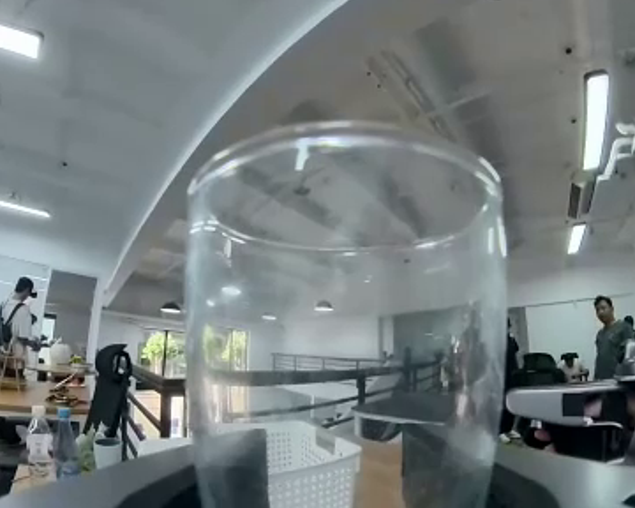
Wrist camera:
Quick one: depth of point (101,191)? It's about 384.8 centimeters away.
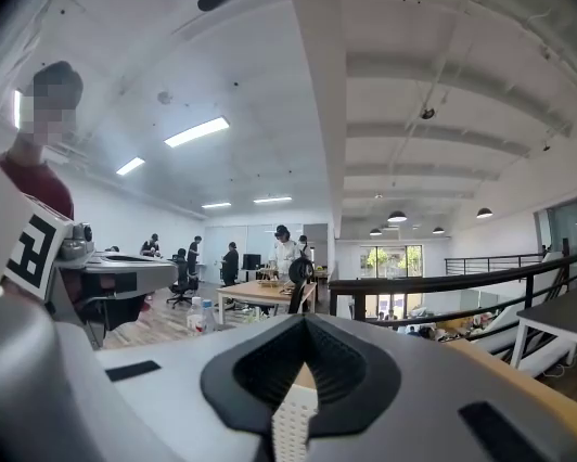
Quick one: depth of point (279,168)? It's about 452.9 centimeters away.
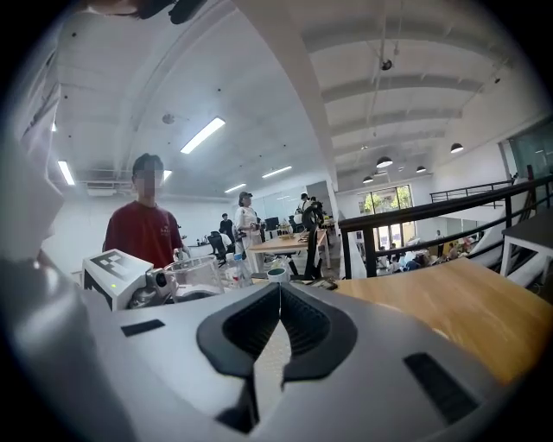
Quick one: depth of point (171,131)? It's about 223.9 centimeters away.
